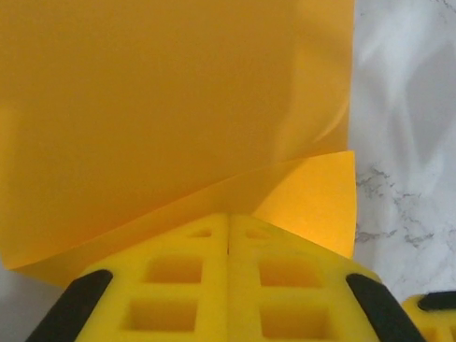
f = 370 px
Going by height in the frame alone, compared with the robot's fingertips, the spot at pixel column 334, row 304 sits lower.
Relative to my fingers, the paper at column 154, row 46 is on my left.
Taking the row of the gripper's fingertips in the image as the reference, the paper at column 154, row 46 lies above it.
